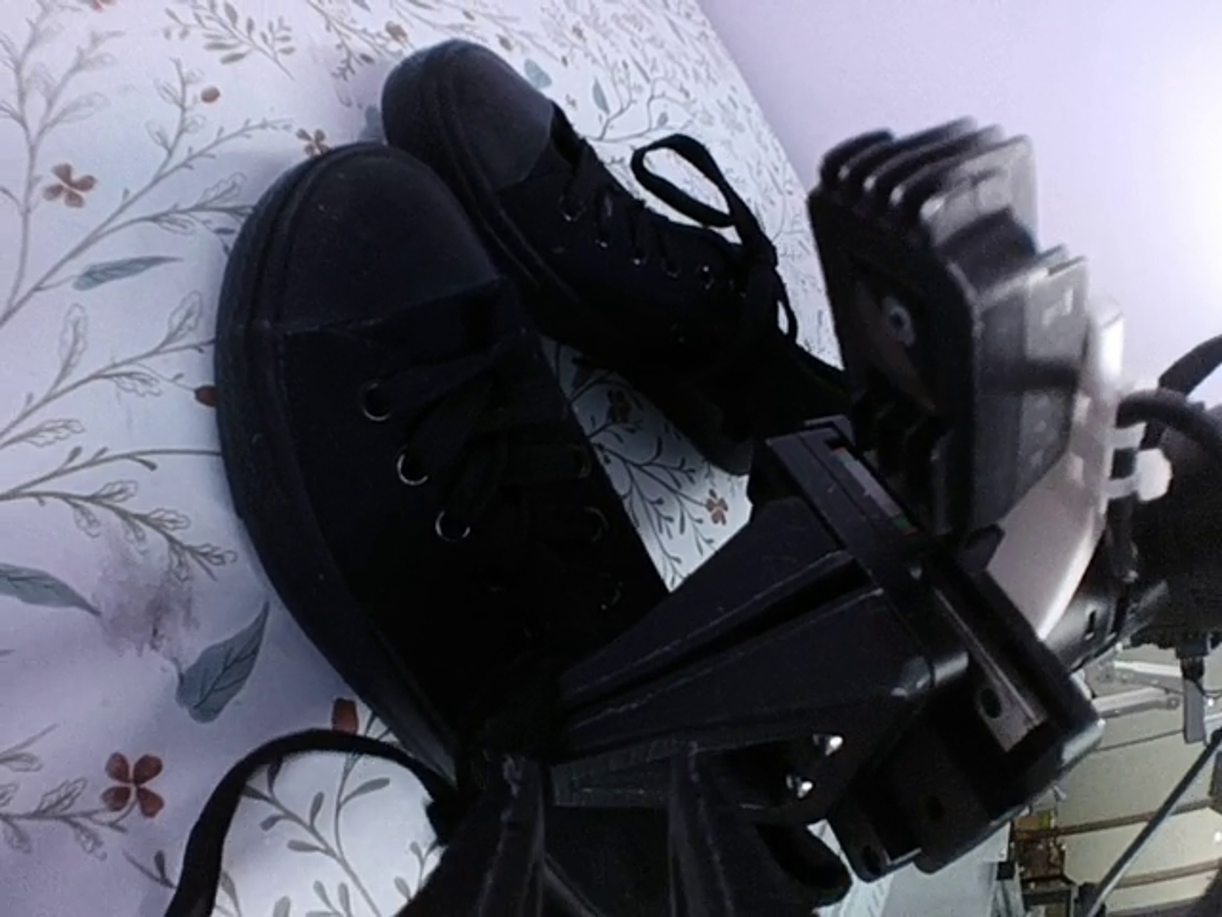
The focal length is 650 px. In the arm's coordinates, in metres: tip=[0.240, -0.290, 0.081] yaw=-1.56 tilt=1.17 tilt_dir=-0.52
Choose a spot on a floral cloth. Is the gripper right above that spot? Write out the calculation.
Floral cloth: pixel (155, 660)
Spot straight below the gripper: (363, 759)
Offset right in the picture ~ -0.054 m
Offset up in the picture ~ 0.015 m
Picture right, in the arm's axes = (cos(yaw), sin(yaw)) = (cos(-1.56), sin(-1.56)) = (0.011, -1.000)
Picture up, in the arm's axes = (-sin(yaw), cos(yaw)) = (1.000, 0.011)
Move = offset right * picture right + offset up * picture up = -0.054 * (0.011, -1.000) + 0.015 * (1.000, 0.011) = (0.014, 0.054) m
Target = tip + move = (0.240, -0.290) + (0.014, 0.054) = (0.254, -0.236) m
Length of the move = sqrt(0.014**2 + 0.054**2) = 0.056 m
Lined up (within 0.02 m)? 0.056 >= 0.02, so no
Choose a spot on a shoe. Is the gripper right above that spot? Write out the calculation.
Shoe: pixel (440, 526)
Spot straight below the gripper: (363, 759)
Offset right in the picture ~ -0.006 m (measured parallel to the ground, though from here the point appears right of the landing spot)
Offset up in the picture ~ 0.051 m
Picture right, in the arm's axes = (cos(yaw), sin(yaw)) = (cos(-1.56), sin(-1.56)) = (0.011, -1.000)
Picture up, in the arm's axes = (-sin(yaw), cos(yaw)) = (1.000, 0.011)
Move = offset right * picture right + offset up * picture up = -0.006 * (0.011, -1.000) + 0.051 * (1.000, 0.011) = (0.051, 0.007) m
Target = tip + move = (0.240, -0.290) + (0.051, 0.007) = (0.291, -0.283) m
Length of the move = sqrt(0.051**2 + 0.007**2) = 0.051 m
Lined up (within 0.02 m)? 0.051 >= 0.02, so no
